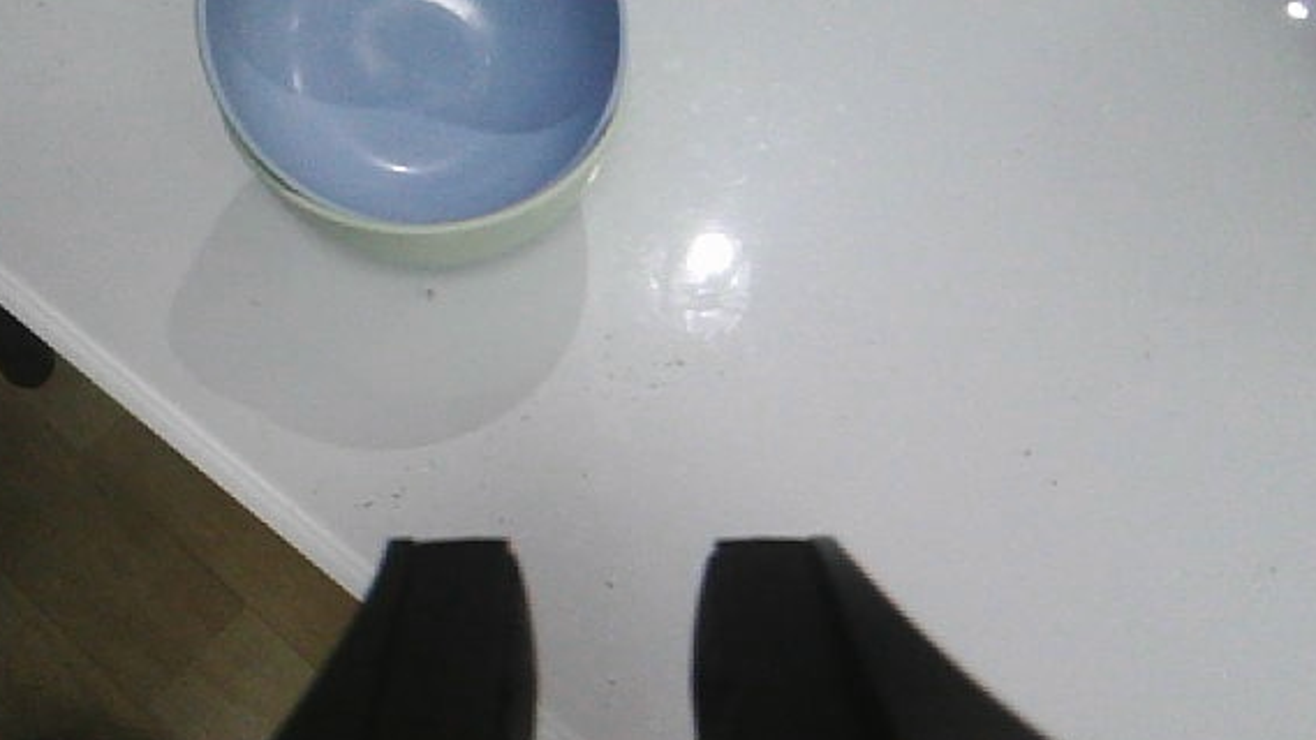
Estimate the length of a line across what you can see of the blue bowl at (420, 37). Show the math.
Physical size ≈ 13.2 cm
Endpoints: (200, 37), (620, 37)
Size in pixels = 620 - 200 = 420 px
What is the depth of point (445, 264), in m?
0.372
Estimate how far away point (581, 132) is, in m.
0.379
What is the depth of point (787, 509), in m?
0.371
